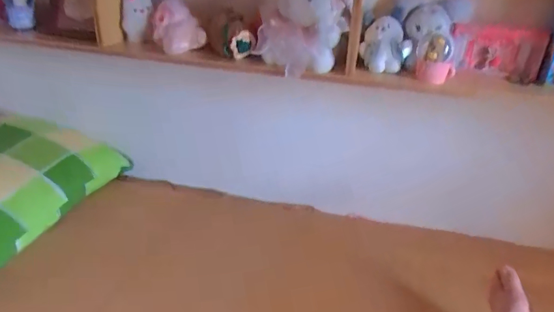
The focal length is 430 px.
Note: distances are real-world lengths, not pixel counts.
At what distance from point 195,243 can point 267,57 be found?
1.420 ft

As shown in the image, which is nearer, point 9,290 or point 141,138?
point 9,290

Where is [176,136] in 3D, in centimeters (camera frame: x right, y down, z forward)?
(-25.1, -4.8, 107.4)

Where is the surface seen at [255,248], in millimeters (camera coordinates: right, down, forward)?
(-49, 206, 959)

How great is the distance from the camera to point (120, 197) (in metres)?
1.048

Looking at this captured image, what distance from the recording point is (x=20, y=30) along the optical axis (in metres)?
0.984

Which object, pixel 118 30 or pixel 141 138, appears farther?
pixel 141 138

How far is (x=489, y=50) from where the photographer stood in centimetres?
82.1

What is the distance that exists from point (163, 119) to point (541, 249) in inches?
35.97

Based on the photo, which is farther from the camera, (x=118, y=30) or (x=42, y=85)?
(x=42, y=85)

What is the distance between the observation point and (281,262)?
0.944m

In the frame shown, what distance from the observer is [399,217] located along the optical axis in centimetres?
104.1

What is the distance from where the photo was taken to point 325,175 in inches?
40.60

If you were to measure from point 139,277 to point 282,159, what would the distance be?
420 mm

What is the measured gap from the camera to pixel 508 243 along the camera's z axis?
95.4cm

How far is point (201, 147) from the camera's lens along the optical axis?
1.079 metres

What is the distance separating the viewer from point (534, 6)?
0.832 m

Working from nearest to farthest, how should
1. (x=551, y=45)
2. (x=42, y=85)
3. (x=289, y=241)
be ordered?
1. (x=551, y=45)
2. (x=289, y=241)
3. (x=42, y=85)

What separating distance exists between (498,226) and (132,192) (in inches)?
34.78

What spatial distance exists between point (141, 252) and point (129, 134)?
316 mm

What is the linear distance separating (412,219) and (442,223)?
2.61 inches

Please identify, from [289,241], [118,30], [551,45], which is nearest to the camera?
[551,45]

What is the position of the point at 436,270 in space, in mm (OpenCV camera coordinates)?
(321, 230, 865)
